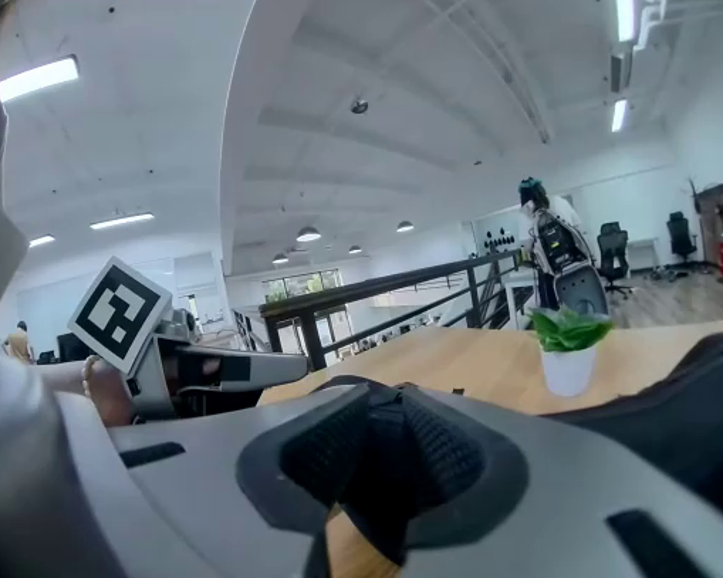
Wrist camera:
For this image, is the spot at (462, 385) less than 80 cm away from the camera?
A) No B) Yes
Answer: B) Yes
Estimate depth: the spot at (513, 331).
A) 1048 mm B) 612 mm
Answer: B) 612 mm
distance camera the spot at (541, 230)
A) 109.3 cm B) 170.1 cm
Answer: A) 109.3 cm
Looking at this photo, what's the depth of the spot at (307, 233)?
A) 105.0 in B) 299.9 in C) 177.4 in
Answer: C) 177.4 in
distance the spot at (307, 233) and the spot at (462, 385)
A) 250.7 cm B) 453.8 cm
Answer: B) 453.8 cm
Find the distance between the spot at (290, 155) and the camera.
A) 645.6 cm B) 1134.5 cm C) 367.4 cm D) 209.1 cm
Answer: C) 367.4 cm
